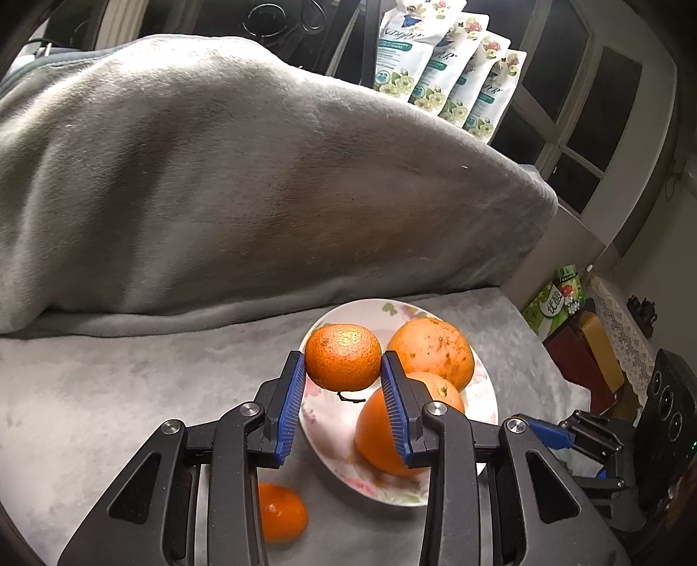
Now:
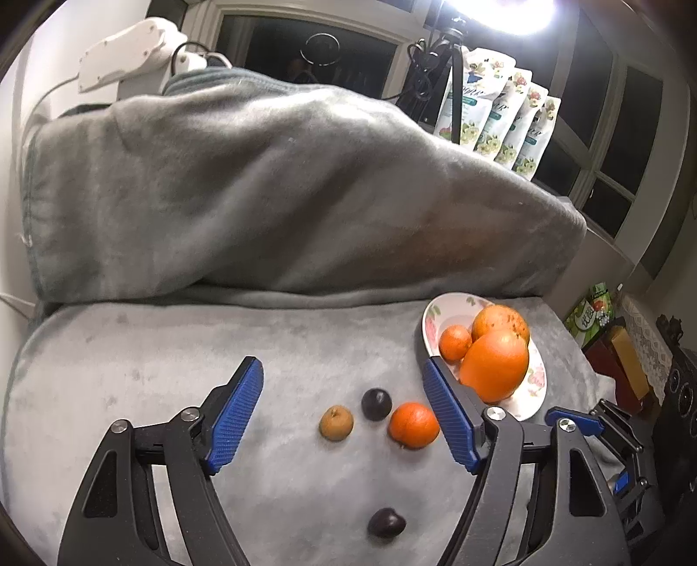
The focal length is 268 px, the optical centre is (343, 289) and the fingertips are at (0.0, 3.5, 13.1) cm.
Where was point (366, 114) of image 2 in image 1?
[181, 56]
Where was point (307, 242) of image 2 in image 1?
[134, 252]
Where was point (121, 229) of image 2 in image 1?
out of view
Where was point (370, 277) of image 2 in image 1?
[232, 286]
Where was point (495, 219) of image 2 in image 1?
[423, 191]
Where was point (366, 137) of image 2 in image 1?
[169, 88]
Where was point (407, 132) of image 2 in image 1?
[244, 65]
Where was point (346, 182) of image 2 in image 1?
[154, 163]
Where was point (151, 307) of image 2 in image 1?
[18, 342]
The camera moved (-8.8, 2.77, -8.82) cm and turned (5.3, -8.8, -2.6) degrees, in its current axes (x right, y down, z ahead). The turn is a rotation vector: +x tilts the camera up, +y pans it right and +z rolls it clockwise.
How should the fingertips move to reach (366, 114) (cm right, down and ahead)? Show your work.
Same point in image 1: (181, 56)
Lens distortion: too large to triangulate
Estimated depth ≈ 19.3 cm
Right of the camera ≈ 2.0 cm
Down from the camera ≈ -15.0 cm
From the fingertips = (right, down, depth) - fingertips = (2.0, -15.0, 19.3) - (0.0, 3.5, 13.1) = (2.0, -18.5, 6.2) cm
Would closing now pinch that exact spot? no
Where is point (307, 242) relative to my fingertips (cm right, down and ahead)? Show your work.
Same point in image 1: (134, 252)
Lens distortion: too large to triangulate
Estimated depth ≈ 25.4 cm
Right of the camera = (x - centre x) × depth / focal length = (307 - 343) × 25.4 / 268 = -3.4 cm
Down from the camera = (y - centre y) × depth / focal length = (242 - 289) × 25.4 / 268 = -4.5 cm
From the fingertips = (right, down, depth) - fingertips = (-3.4, -4.5, 25.4) - (0.0, 3.5, 13.1) = (-3.4, -8.0, 12.3) cm
Would closing now pinch that exact spot? no
